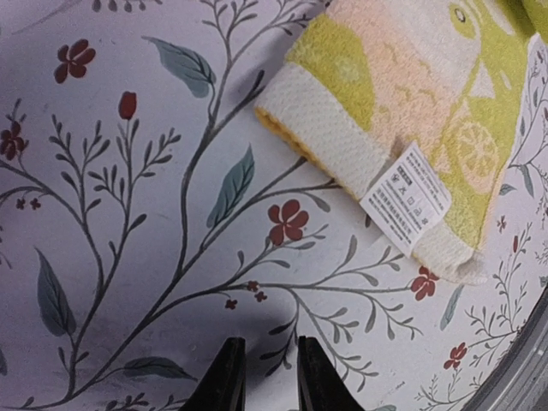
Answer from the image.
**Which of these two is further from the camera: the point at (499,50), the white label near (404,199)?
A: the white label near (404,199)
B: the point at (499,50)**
B

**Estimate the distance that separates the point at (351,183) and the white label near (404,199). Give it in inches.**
0.9 inches.

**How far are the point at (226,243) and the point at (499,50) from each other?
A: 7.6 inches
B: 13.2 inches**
A

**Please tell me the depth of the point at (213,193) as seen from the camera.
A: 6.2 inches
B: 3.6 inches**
B

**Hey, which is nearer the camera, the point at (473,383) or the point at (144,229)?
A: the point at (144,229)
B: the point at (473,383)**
A

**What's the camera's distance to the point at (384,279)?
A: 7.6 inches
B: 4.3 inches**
B

